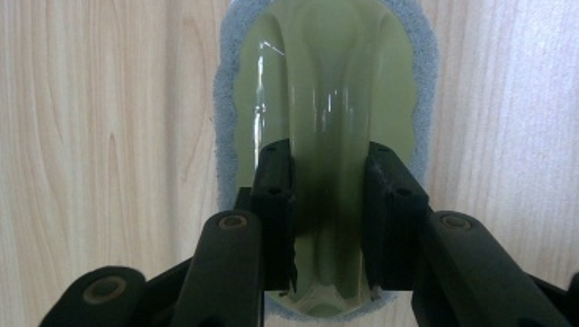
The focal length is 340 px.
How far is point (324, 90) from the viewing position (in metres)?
0.09

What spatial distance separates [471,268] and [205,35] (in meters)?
0.18

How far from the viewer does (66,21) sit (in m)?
0.23

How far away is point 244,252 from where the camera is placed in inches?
2.56

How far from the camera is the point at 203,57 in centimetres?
19.9

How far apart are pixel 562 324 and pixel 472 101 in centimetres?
13.3

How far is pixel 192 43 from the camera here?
199 millimetres

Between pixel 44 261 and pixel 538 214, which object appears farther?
pixel 44 261

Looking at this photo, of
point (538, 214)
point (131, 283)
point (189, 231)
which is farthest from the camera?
point (189, 231)

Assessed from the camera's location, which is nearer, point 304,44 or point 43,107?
point 304,44

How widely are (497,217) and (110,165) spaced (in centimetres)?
23.6

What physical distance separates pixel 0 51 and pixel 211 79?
0.573 feet

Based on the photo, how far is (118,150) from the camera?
230mm

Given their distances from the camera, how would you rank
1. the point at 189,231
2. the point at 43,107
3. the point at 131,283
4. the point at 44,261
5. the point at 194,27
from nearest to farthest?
1. the point at 131,283
2. the point at 194,27
3. the point at 189,231
4. the point at 43,107
5. the point at 44,261

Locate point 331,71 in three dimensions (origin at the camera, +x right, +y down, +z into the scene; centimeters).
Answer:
(1.1, -2.5, 9.1)

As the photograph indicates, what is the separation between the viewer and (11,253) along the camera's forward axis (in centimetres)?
28.3

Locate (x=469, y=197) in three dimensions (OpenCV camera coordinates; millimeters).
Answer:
(90, 17, 168)

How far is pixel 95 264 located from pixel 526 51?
301 mm

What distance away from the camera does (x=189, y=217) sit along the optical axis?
0.729ft

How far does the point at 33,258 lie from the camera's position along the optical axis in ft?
0.91

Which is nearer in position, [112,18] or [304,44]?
[304,44]

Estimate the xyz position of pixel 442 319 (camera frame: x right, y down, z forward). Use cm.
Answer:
(2.9, 2.9, 6.4)

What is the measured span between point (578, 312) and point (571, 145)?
0.12 metres
